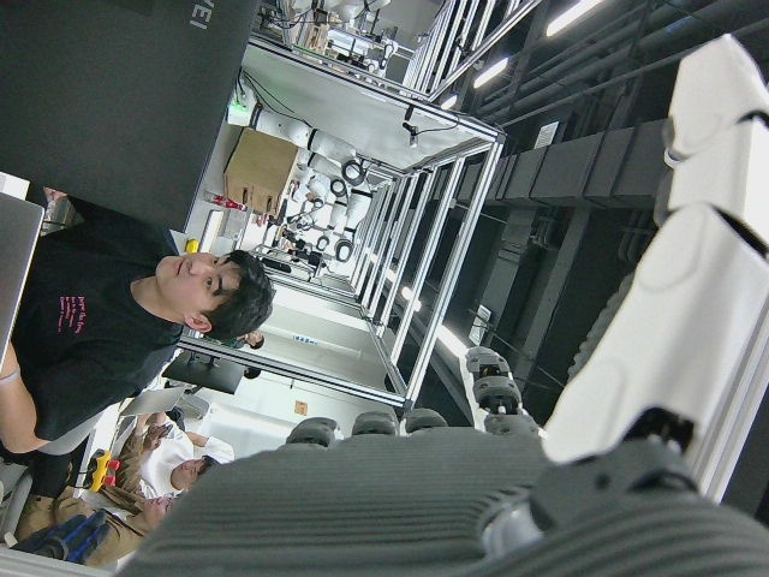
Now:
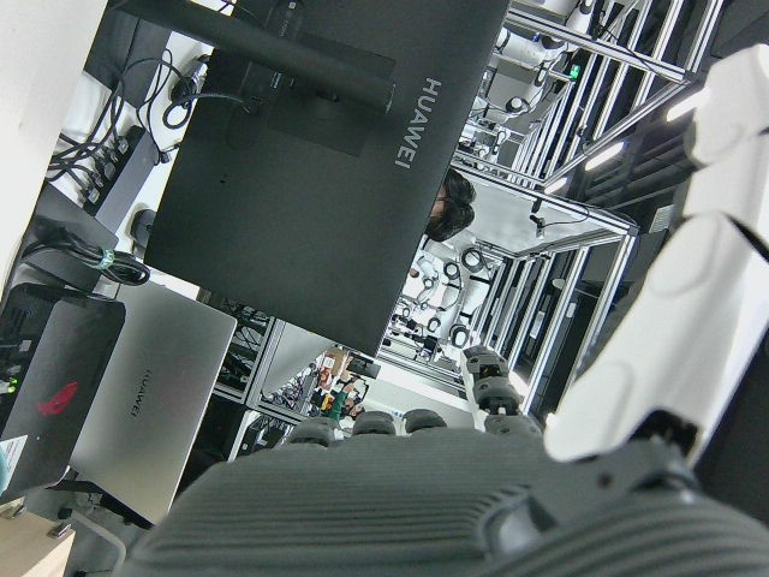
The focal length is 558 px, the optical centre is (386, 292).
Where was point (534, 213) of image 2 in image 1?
[406, 120]
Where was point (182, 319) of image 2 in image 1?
out of view
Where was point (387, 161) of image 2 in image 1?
[181, 21]
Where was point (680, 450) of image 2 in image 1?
on the gripper
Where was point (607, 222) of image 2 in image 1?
[477, 130]
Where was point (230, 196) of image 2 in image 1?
[7, 61]
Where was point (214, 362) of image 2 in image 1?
[22, 254]
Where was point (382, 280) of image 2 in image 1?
[186, 153]
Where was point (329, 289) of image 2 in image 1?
[129, 162]
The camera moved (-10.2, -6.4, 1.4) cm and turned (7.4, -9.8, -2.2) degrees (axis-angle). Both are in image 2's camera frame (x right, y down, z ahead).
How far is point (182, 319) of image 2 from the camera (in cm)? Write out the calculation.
Match in image 1: out of view, so can't triangulate
Depth by eye ≈ 80.1 cm
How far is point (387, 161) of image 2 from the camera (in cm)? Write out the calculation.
Match in image 1: (181, 21)
Lens distortion: small
Without the rotation = (181, 21) rotated by (-7.4, 9.8, 2.2) degrees = (299, 110)
Disparity in x = 299 - 387 = -88 px
Pixels from centre = 299 - 386 = -87 px
Depth = (focal length * move right - pixels from centre * move ahead) / disparity = (558 * (-10.2) - (-87) * 1.4) / (-88) = (-5691.6 - (-121.8)) / (-88) = -5569.8 / (-88) = 63.3 cm
